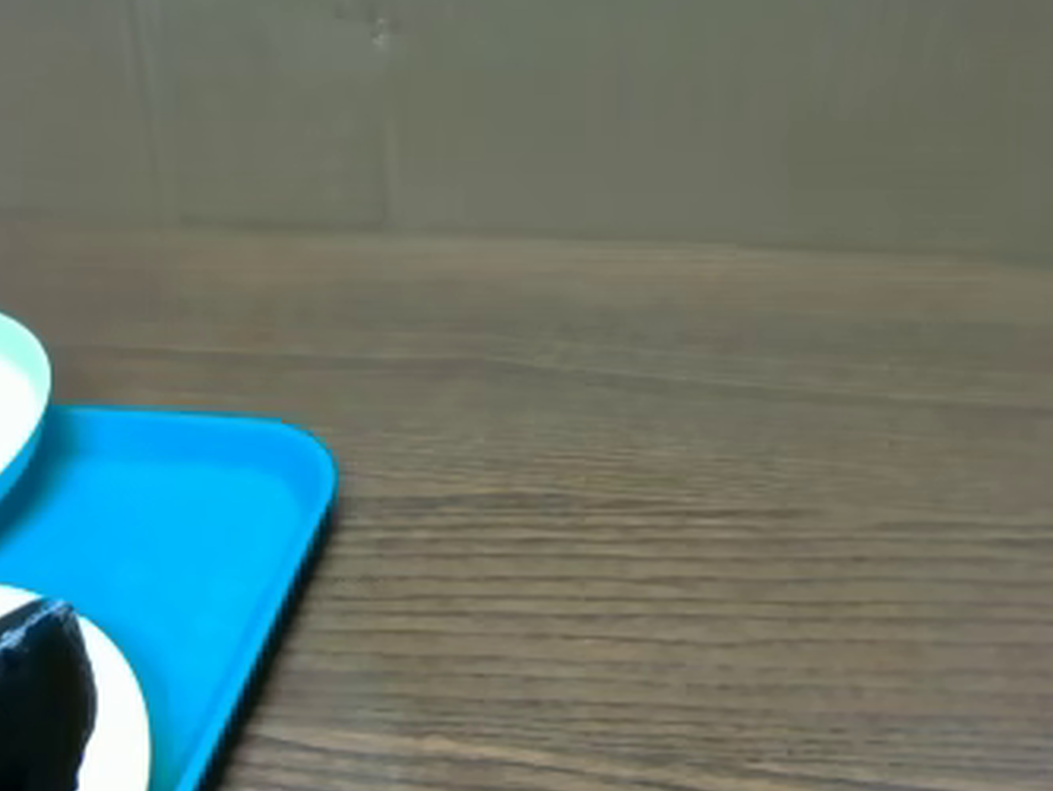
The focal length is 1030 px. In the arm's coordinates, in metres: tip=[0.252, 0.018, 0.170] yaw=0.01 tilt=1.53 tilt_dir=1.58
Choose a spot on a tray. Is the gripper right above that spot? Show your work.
Tray: at (207, 542)
Going straight down, the gripper lands: below the image
Offset right in the image ≈ -0.134 m
Offset up in the image ≈ 0.220 m
Image right, in the arm's axes = (cos(yaw), sin(yaw)) = (cos(0.01), sin(0.01)) = (1.000, 0.010)
Image up, in the arm's axes = (-sin(yaw), cos(yaw)) = (-0.010, 1.000)
Move = offset right * image right + offset up * image up = -0.134 * (1.000, 0.010) + 0.220 * (-0.010, 1.000) = (-0.136, 0.219) m
New position = tip + move = (0.252, 0.018) + (-0.136, 0.219) = (0.116, 0.237) m
Distance to move = sqrt((-0.136)^2 + 0.219^2) = 0.258 m
Lined up (within 0.02 m)? 0.258 >= 0.02, so no
